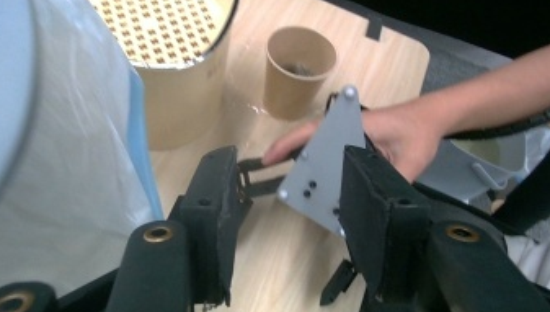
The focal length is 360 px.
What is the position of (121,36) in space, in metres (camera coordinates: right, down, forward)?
(-0.127, -0.098, 0.284)

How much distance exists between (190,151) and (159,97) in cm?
9.6

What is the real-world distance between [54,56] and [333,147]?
0.15 metres

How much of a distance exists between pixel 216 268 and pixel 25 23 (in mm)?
86

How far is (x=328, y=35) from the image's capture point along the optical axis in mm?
492

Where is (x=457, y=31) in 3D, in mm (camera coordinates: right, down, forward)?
(686, -467, 1359)

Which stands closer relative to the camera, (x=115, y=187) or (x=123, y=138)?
(x=115, y=187)

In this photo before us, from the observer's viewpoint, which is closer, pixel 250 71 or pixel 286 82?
pixel 286 82

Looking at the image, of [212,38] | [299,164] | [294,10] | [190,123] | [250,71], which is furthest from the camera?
[294,10]

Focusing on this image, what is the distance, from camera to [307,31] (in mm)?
365

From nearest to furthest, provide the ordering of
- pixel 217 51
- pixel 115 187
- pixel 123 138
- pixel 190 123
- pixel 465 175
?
1. pixel 115 187
2. pixel 123 138
3. pixel 217 51
4. pixel 190 123
5. pixel 465 175

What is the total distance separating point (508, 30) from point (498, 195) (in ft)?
2.38

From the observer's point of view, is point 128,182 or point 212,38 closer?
point 128,182

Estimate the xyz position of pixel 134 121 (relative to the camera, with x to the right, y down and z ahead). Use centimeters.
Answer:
(-7.2, -1.8, 17.9)

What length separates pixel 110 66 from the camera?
16.1 cm

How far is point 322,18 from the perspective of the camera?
0.51 meters

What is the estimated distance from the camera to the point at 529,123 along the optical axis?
12.75 inches

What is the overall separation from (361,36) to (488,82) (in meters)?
0.22

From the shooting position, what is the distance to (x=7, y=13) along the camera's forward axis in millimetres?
93

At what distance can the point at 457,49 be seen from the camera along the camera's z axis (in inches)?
59.01

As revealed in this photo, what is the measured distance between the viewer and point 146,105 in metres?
0.28

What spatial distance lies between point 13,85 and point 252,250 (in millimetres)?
263

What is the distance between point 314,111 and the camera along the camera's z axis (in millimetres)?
418
